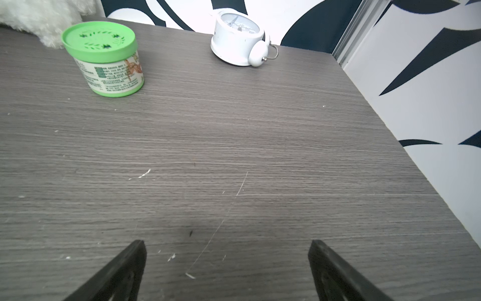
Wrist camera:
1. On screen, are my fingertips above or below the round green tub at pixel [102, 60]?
Below.
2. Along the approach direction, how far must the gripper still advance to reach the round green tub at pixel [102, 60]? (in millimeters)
~129 millimeters.
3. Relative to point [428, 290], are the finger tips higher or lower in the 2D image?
Higher.
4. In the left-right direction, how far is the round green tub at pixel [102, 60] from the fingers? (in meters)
0.134 meters to the left.
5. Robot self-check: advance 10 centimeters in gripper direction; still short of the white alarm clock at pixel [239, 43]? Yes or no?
Yes.
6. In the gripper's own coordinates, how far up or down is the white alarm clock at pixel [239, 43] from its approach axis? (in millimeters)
113 millimeters up.
